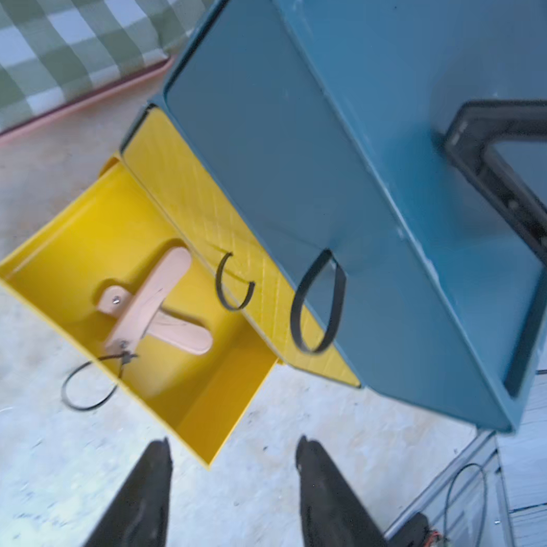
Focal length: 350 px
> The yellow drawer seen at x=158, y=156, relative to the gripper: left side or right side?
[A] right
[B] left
[B]
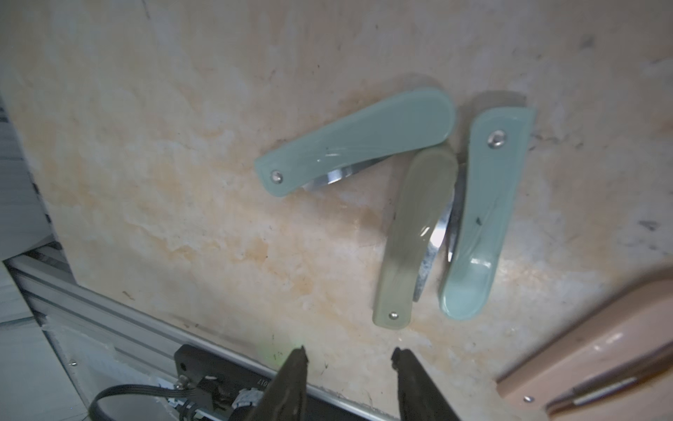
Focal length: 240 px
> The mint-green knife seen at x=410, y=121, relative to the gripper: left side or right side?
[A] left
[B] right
[B]
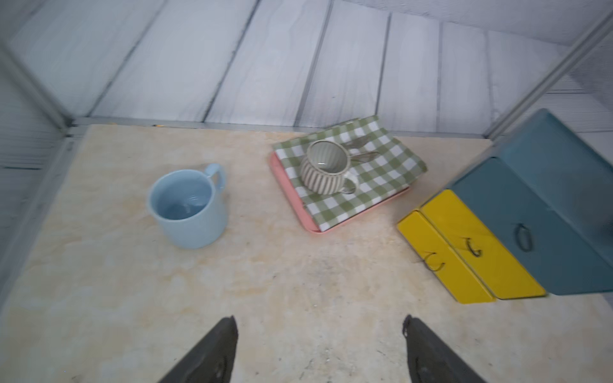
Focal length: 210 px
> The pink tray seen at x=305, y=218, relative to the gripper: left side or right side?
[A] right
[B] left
[B]
